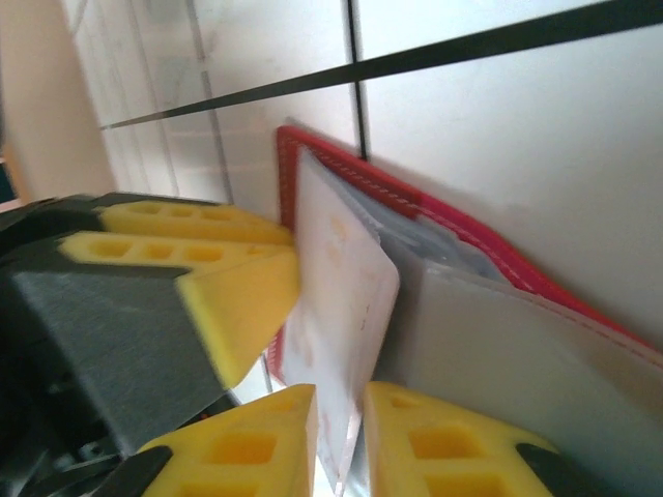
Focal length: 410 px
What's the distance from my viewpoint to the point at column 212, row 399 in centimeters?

The z-distance from the camera to the point at column 212, row 399 is 10.7cm.

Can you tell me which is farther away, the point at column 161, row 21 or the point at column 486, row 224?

Out of the point at column 161, row 21 and the point at column 486, row 224, the one further from the camera is the point at column 161, row 21.

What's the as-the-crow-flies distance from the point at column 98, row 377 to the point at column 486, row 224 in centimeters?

The distance of the point at column 98, row 377 from the point at column 486, row 224 is about 9.6cm.

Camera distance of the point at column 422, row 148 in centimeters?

From the lens, the point at column 422, row 148 is about 8.3cm away.

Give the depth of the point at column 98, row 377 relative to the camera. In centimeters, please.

The distance from the camera to the point at column 98, row 377 is 9.9cm.

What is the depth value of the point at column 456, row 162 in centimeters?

The estimated depth of the point at column 456, row 162 from the camera is 7.7cm.

